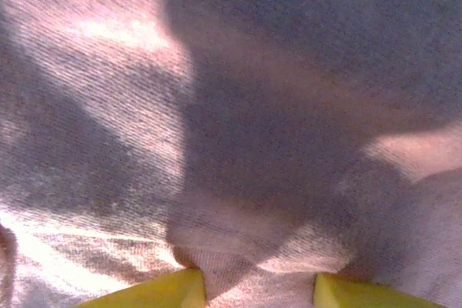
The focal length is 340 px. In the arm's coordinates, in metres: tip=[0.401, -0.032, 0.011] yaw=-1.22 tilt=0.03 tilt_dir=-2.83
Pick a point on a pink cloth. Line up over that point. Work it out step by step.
Pink cloth: pixel (265, 241)
Going straight down, the gripper lands at: (259, 286)
Offset right in the picture ≈ 0.001 m
Offset up in the picture ≈ 0.018 m
Picture right, in the arm's axes = (cos(yaw), sin(yaw)) = (cos(-1.22), sin(-1.22)) = (0.344, -0.939)
Picture up, in the arm's axes = (-sin(yaw), cos(yaw)) = (0.939, 0.344)
Move = offset right × picture right + offset up × picture up = 0.001 × (0.344, -0.939) + 0.018 × (0.939, 0.344) = (0.017, 0.005) m
New position = tip + move = (0.401, -0.032) + (0.017, 0.005) = (0.418, -0.027) m
Length of the move = √(0.017² + 0.005²) = 0.018 m
Lined up to begin with (within 0.02 m)? 0.018 < 0.02, so yes
